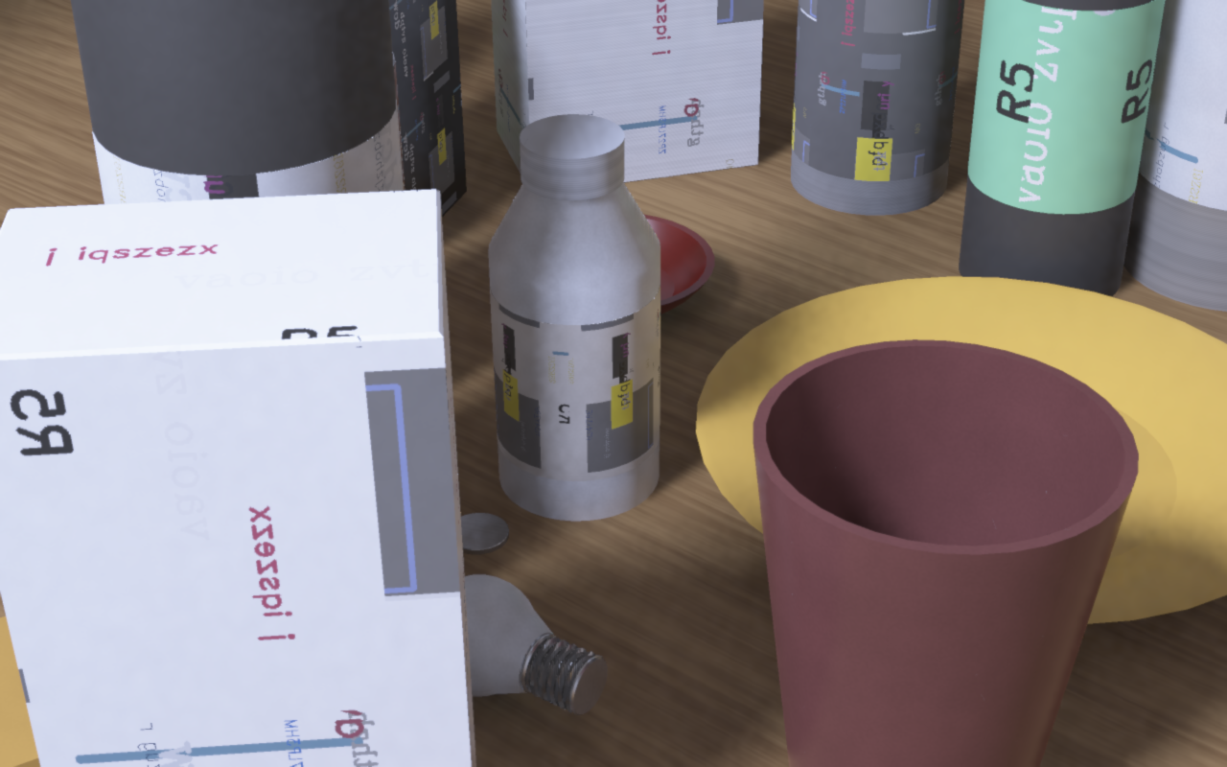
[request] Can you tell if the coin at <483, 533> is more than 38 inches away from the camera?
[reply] no
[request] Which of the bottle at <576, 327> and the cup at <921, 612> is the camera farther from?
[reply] the bottle
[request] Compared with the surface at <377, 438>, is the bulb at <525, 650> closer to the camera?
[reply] no
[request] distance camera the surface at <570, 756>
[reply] 19.5 inches
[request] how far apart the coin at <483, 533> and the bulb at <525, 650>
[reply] 3.3 inches
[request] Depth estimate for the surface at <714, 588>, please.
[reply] 21.9 inches
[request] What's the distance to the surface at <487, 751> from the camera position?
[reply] 19.6 inches
